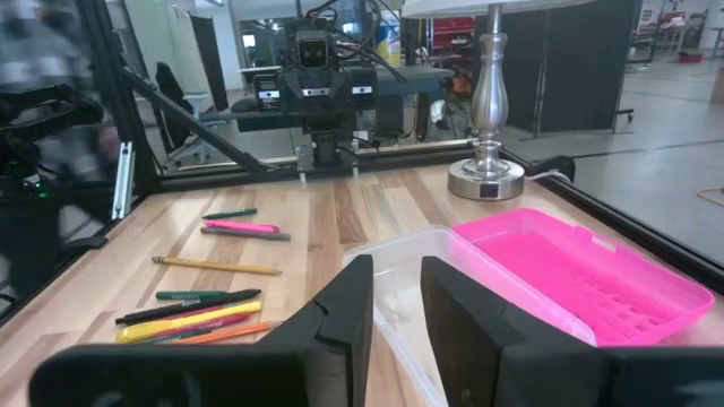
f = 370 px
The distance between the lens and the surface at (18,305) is 41.5 cm.
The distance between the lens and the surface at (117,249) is 52.5 cm.
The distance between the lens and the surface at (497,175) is 59.7 cm.
